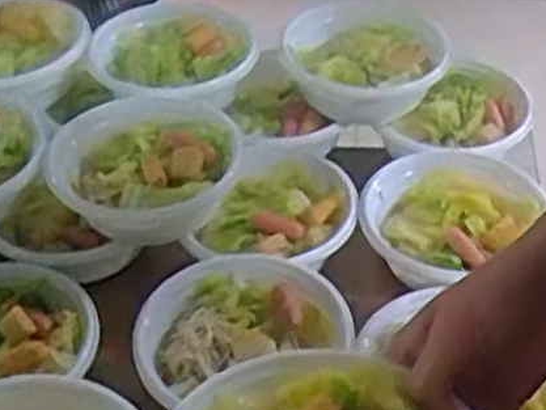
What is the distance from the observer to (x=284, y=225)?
83.3 centimetres

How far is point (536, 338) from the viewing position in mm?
477

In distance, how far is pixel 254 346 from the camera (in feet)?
2.40

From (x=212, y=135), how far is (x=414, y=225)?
0.20 meters

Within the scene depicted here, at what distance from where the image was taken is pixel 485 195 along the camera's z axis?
865 millimetres

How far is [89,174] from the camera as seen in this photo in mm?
800

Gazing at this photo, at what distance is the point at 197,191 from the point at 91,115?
0.12m

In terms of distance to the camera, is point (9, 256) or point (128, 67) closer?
point (9, 256)

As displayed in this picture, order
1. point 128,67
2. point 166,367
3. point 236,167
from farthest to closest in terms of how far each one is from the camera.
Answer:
point 128,67
point 236,167
point 166,367

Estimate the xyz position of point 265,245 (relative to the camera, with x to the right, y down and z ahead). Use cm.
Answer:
(-0.7, 3.4, 81.0)

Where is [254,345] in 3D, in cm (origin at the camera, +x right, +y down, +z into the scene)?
(-1.4, 10.8, 73.1)

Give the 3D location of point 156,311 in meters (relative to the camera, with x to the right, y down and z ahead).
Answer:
(-0.091, 0.083, 0.744)

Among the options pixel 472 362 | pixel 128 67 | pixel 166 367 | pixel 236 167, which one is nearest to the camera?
pixel 472 362

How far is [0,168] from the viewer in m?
0.80

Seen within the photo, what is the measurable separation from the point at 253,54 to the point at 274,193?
0.14m

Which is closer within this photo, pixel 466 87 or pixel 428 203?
pixel 428 203

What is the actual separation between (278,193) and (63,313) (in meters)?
0.25

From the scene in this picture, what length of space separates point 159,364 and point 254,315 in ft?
0.29

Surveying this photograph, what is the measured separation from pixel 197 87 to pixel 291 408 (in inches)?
17.51

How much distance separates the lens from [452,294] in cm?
48.2

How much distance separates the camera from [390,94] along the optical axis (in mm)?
899

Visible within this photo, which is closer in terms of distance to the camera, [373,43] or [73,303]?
[73,303]

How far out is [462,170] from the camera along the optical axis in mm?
894
